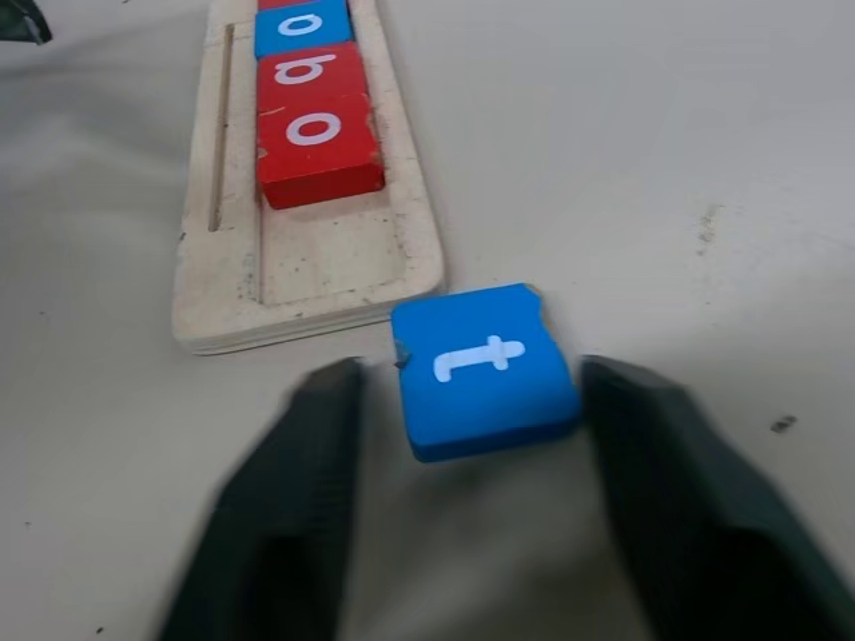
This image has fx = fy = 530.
Q1. If the red block at [318, 150] and the blue block at [485, 374] exchange spots in this image, where does the blue block at [485, 374] sit relative to the red block at [318, 150], left or right?
A1. left

Q2. Measuring each object's horizontal distance from the right edge of the image, which is farther, the red block at [318, 150] or the blue block at [485, 374]?
A2. the red block

